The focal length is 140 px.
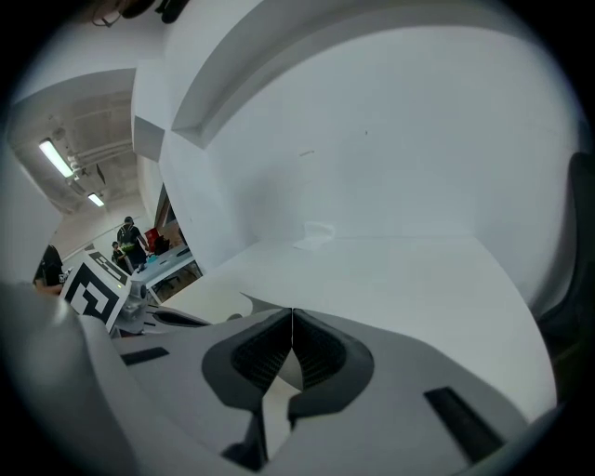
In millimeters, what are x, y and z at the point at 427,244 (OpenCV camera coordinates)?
(310, 16, 266)

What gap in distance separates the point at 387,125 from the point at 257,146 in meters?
0.409

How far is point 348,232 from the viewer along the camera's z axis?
413 millimetres

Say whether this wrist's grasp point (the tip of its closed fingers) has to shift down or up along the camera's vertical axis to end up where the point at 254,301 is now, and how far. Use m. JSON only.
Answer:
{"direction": "down", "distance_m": 0.080}

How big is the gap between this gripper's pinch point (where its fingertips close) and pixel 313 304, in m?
0.145

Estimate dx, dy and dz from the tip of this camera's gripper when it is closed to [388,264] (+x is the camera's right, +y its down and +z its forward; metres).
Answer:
(0.197, 0.002, 0.157)

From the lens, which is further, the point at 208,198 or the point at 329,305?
the point at 208,198

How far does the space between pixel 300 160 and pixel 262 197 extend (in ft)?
0.720

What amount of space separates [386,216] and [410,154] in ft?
0.533

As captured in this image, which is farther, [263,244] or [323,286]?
[263,244]

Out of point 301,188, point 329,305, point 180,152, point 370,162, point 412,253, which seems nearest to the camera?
point 329,305

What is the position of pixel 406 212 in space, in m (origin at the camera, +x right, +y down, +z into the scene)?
(0.275, -0.065, 0.300)

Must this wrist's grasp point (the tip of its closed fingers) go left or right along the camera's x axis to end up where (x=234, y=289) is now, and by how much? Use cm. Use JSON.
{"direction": "left", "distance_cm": 15.2}

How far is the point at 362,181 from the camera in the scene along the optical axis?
13.02 inches

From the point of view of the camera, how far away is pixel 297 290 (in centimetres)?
27.8

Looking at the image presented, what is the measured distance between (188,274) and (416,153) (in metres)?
3.325

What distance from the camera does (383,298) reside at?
195mm

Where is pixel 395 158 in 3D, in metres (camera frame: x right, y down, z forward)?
(0.229, -0.187, 0.263)

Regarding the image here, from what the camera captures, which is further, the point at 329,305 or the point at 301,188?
the point at 301,188

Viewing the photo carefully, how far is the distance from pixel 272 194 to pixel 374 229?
362mm

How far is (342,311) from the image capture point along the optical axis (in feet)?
0.657

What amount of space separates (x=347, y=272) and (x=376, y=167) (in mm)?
262

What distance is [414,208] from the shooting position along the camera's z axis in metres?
0.285

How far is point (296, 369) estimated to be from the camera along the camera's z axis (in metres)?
0.132

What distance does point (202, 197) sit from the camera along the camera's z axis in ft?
2.067

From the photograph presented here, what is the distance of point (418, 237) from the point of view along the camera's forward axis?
302 millimetres

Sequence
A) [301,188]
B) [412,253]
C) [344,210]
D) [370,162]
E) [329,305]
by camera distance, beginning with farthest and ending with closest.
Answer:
[301,188] → [344,210] → [370,162] → [412,253] → [329,305]
